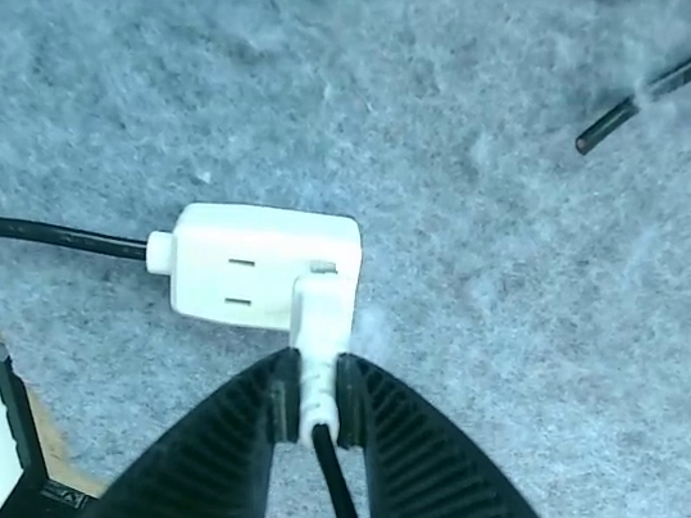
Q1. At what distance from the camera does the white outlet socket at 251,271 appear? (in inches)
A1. The white outlet socket at 251,271 sits about 6.1 in away.

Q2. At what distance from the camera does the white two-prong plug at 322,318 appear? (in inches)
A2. The white two-prong plug at 322,318 sits about 5.3 in away.

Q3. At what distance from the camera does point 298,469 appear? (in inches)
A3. Point 298,469 sits about 8.4 in away.

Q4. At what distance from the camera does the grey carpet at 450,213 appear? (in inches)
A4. The grey carpet at 450,213 sits about 6.5 in away.

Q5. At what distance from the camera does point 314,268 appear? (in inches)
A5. Point 314,268 sits about 6.1 in away.

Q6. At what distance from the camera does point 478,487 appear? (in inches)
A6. Point 478,487 sits about 3.5 in away.

